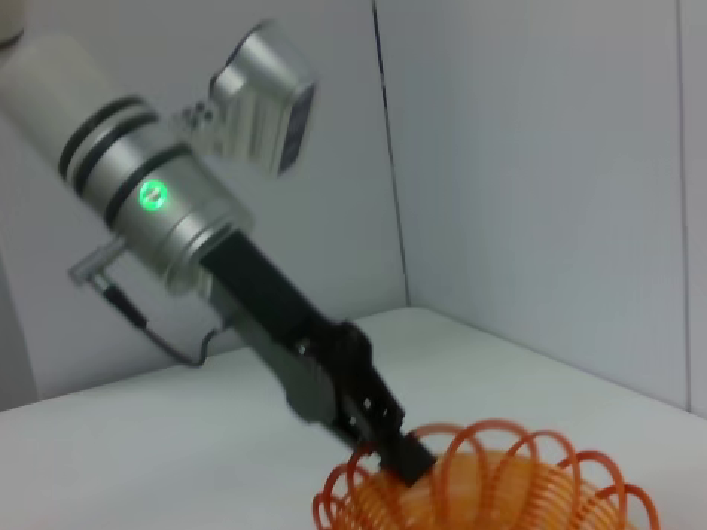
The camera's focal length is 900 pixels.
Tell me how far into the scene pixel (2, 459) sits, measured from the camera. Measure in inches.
28.0 inches
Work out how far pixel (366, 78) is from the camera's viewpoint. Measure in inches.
35.5 inches
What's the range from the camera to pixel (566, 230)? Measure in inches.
27.7 inches
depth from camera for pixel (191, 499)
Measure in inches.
23.6 inches
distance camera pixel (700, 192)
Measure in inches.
22.6 inches
